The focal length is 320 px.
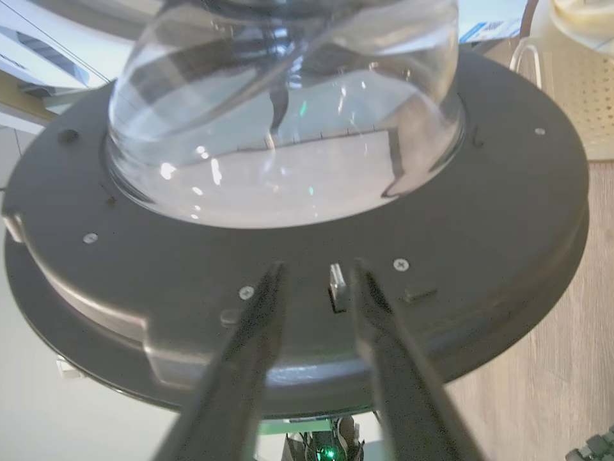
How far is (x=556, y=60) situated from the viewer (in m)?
0.368

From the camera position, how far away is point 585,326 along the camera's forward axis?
19.23 inches

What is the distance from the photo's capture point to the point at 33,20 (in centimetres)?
33.6

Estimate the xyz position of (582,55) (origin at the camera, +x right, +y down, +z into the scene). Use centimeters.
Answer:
(35.0, -22.3, 35.9)

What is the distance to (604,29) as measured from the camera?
0.292m

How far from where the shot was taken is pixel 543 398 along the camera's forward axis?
1.972 ft

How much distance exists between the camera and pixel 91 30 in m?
0.353

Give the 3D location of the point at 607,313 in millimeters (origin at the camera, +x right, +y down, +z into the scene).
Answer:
(474, 131, 448)

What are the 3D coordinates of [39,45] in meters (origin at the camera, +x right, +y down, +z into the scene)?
(-0.337, -0.232, 0.381)

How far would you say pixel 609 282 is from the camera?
17.45 inches

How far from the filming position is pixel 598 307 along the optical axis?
1.525ft

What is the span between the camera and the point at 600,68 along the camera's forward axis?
359mm

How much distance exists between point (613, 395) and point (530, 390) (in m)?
0.209
